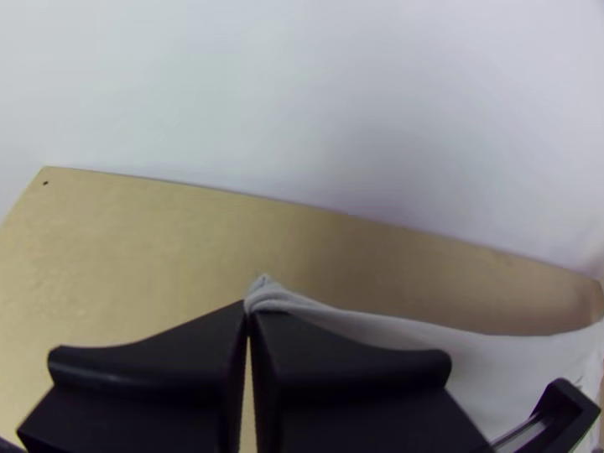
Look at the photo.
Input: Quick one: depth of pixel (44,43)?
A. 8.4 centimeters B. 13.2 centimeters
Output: B. 13.2 centimeters
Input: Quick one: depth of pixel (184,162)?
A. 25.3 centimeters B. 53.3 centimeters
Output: A. 25.3 centimeters
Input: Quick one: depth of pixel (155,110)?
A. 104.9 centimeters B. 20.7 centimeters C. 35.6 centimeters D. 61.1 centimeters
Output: B. 20.7 centimeters
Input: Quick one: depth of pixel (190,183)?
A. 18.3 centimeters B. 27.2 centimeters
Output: B. 27.2 centimeters
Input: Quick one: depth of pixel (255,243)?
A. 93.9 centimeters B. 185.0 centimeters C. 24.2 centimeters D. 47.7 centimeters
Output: C. 24.2 centimeters
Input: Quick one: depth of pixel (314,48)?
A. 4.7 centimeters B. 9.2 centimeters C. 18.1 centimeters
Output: C. 18.1 centimeters
